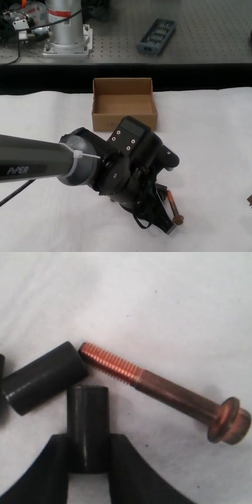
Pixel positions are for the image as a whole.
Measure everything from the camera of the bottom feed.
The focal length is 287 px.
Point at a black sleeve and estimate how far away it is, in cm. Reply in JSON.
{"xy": [87, 409], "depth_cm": 10.8}
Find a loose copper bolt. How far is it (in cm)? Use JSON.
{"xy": [166, 394], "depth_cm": 11.0}
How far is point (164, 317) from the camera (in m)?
0.123
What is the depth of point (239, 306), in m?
0.122
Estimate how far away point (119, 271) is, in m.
0.126
